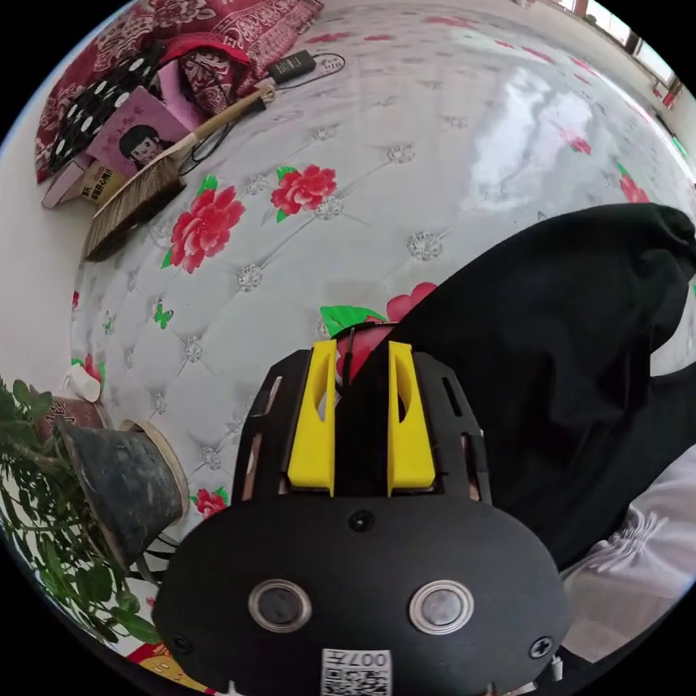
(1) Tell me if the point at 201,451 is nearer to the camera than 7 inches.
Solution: no
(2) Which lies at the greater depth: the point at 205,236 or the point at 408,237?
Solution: the point at 205,236
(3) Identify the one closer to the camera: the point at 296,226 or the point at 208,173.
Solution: the point at 296,226
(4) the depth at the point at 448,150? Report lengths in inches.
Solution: 8.8 inches
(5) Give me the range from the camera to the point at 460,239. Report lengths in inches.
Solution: 8.6 inches
